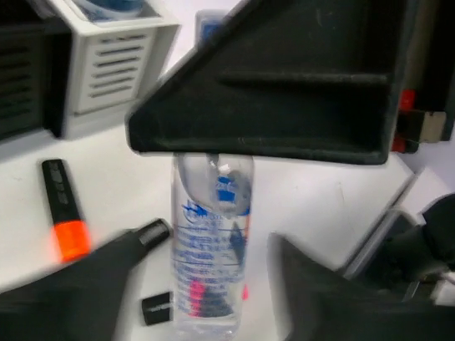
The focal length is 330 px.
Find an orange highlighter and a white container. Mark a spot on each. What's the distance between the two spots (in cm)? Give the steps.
Orange highlighter: at (70, 229), depth ≈ 28.3 cm
White container: at (118, 56), depth ≈ 30.6 cm
Gap across the image ≈ 16.4 cm
Depth gap = 30.6 − 28.3 = 2.3 cm
Total distance = √(gap across the image² + depth gap²) = √(16.4² + 2.3²) = 16.6 cm
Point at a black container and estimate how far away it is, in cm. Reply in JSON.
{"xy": [11, 46], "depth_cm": 22.8}
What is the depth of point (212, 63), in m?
0.097
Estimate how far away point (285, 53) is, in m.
0.097
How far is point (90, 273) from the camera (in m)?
0.094
